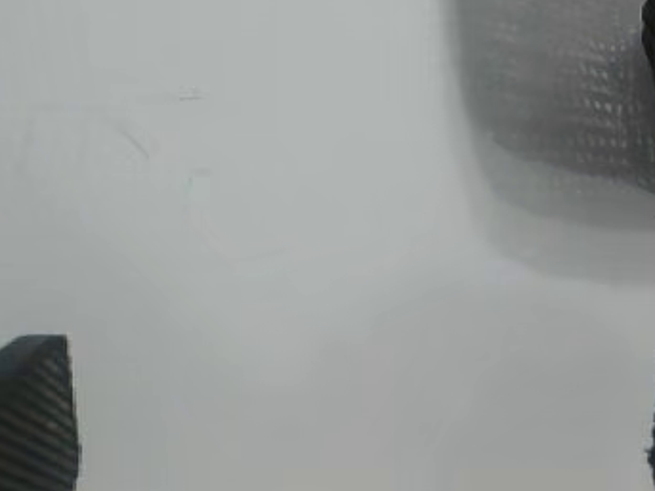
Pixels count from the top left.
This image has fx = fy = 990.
(1) What's the camera depth reading for point column 529, row 279?
Options: 0.41 m | 0.73 m
Solution: 0.41 m
(2) How far are point column 207, row 146 and point column 529, row 279 from each other?
Options: 0.79 m | 0.46 m | 0.27 m | 0.15 m
Solution: 0.15 m
(3) What's the z-distance of point column 499, row 478 from the camera?
Options: 0.53 m | 0.25 m | 0.37 m | 0.18 m
Solution: 0.37 m
